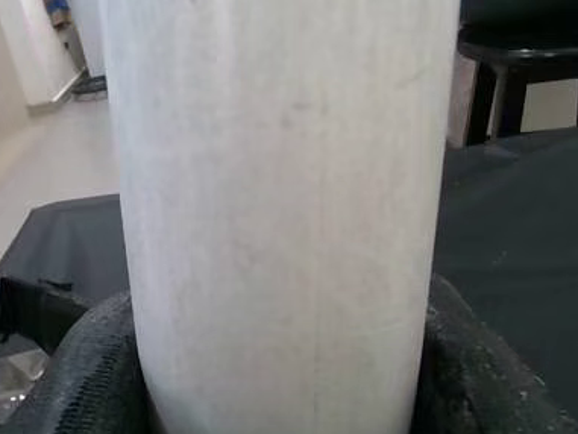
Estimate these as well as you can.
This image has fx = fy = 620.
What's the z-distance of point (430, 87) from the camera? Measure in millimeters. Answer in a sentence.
Measured from the camera, point (430, 87) is 61 millimeters away.
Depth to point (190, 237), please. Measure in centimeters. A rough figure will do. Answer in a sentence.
The distance from the camera to point (190, 237) is 6 centimeters.
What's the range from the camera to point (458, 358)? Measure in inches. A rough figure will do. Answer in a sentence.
Point (458, 358) appears at a camera distance of 3 inches.
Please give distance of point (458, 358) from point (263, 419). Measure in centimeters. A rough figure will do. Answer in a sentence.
The direct distance between point (458, 358) and point (263, 419) works out to 2 centimeters.
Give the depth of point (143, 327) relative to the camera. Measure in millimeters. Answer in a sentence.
The distance between the lens and point (143, 327) is 65 millimeters.
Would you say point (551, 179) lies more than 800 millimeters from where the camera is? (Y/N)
N.
